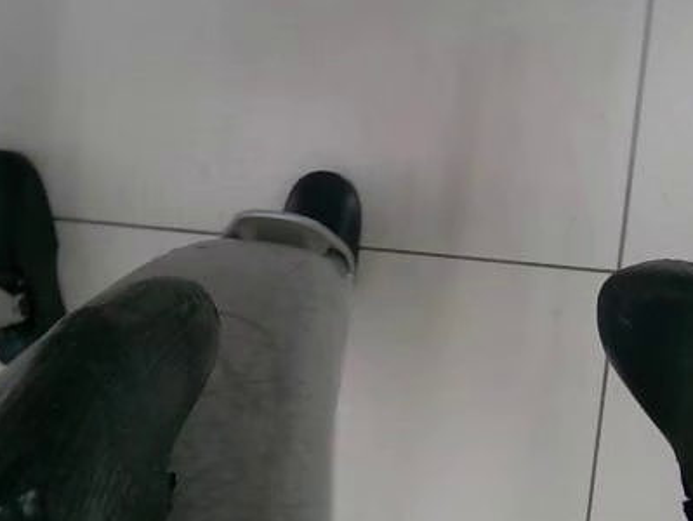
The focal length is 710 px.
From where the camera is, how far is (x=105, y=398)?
0.235ft

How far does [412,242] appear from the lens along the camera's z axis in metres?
0.587

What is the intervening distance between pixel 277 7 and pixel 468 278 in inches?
10.87

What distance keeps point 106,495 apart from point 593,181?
56.7cm

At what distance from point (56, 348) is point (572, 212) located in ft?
1.815

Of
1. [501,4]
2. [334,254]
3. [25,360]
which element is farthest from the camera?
[501,4]

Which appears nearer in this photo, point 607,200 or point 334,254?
point 334,254

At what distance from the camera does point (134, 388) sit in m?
0.077

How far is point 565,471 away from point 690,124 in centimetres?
31.2

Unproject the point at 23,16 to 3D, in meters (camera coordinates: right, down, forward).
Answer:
(-0.271, -0.205, 0.577)

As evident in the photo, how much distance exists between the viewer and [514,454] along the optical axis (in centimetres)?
60.4

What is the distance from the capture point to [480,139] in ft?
1.896

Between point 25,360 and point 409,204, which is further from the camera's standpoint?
point 409,204

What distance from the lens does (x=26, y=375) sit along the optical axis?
76 mm

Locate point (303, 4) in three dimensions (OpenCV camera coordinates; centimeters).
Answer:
(-3.6, -21.2, 56.9)

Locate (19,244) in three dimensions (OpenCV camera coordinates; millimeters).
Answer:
(-266, -14, 572)

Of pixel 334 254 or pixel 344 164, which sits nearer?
pixel 334 254

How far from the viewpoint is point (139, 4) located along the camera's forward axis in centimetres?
57.4

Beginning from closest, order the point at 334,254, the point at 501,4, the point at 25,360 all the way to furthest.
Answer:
the point at 25,360 < the point at 334,254 < the point at 501,4

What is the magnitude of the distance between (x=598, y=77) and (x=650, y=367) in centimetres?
53.6

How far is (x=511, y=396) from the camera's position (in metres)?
0.600

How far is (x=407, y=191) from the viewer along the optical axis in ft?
1.911
